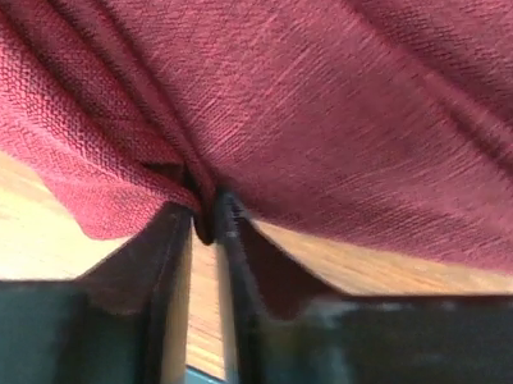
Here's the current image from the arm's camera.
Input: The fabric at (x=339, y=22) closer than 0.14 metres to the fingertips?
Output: yes
